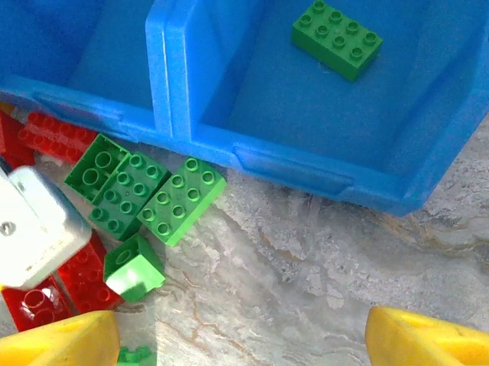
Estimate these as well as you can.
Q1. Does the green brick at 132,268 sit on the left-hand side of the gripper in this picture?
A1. yes

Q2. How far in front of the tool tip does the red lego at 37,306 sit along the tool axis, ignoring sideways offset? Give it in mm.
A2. 108 mm

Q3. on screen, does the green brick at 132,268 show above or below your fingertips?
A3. above

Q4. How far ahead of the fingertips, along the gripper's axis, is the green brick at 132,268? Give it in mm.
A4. 111 mm

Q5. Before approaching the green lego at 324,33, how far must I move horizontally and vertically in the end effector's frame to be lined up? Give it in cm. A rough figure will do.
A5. 6 cm right, then 8 cm up

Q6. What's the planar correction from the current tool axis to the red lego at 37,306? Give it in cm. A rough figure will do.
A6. 14 cm left, then 9 cm down

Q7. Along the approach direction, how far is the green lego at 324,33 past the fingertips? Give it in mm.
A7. 209 mm

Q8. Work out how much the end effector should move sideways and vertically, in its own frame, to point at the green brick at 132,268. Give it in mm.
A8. 72 mm left, then 62 mm down

